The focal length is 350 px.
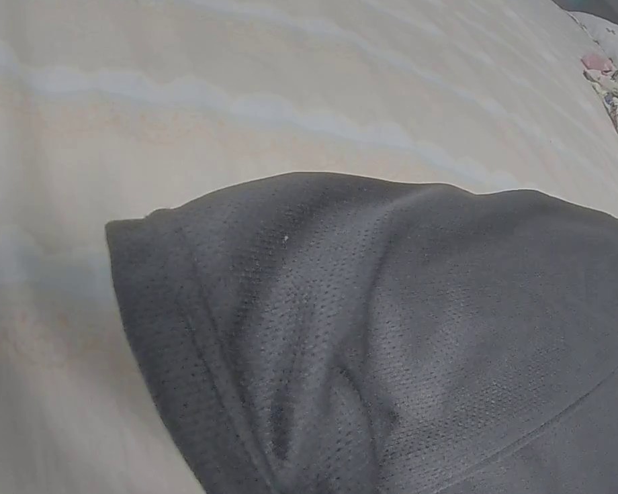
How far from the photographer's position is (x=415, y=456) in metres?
0.100

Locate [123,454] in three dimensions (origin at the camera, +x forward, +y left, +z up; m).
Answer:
(0.070, 0.046, -0.048)

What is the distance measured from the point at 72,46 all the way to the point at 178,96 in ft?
0.174

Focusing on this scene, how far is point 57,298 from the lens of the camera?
8.1 cm

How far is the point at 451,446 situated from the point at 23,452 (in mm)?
132

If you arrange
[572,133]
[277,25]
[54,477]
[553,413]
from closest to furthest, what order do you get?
[54,477] < [553,413] < [277,25] < [572,133]

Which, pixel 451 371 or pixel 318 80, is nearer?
pixel 451 371

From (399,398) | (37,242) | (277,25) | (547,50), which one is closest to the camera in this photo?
(37,242)

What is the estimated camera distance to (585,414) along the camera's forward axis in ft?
0.475

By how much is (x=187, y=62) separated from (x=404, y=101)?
108mm

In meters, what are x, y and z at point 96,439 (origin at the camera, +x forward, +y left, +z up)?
(0.069, 0.053, -0.044)

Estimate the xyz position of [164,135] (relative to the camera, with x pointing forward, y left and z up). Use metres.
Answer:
(0.116, 0.049, 0.039)

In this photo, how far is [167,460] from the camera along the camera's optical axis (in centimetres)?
7.3

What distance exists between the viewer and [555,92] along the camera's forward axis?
1.103 ft

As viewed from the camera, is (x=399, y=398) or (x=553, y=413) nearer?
(x=399, y=398)

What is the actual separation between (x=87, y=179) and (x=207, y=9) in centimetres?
11.3

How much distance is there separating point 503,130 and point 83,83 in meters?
0.237

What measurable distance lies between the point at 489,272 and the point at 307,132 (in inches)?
4.04

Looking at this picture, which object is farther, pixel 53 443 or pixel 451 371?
pixel 451 371

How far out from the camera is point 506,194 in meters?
0.180

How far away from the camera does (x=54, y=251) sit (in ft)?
0.282

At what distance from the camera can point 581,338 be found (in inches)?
6.37

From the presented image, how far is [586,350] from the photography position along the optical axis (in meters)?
0.160
